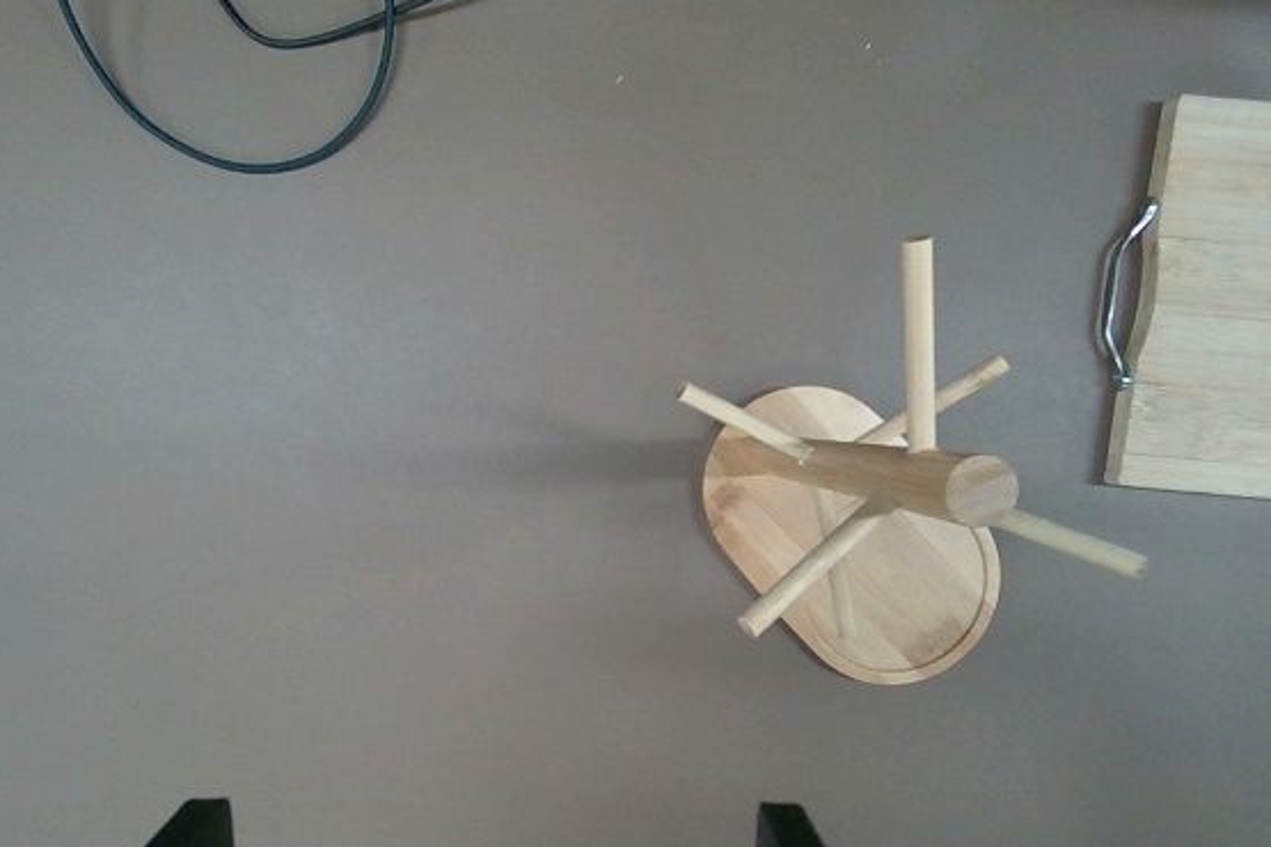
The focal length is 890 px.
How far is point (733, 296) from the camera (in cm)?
56.8
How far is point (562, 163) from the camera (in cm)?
56.0
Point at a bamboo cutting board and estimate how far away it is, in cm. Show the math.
Position in the image: (1196, 410)
Edge pixels: (1189, 491), (1227, 99)
Size in pixels = √((1227 − 1189)² + (491 − 99)²) = 394 px
Real size ≈ 24.0 cm
Distance from the camera = focal length × real size ÷ size in pixels = 890 × 24.0 ÷ 394 = 54.2 cm
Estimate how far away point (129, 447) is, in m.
0.58
